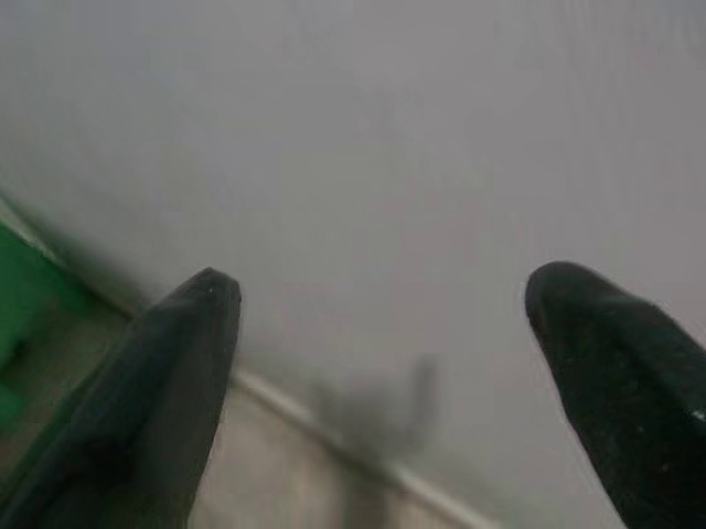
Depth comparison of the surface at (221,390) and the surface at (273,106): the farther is the surface at (273,106).
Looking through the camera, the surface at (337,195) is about 229 millimeters away.
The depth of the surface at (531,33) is 128 millimeters.
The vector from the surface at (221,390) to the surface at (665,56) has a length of 135 millimeters.
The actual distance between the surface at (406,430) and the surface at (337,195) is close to 287 millimeters.
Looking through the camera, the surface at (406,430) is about 429 millimeters away.
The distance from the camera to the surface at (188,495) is 74 millimeters.
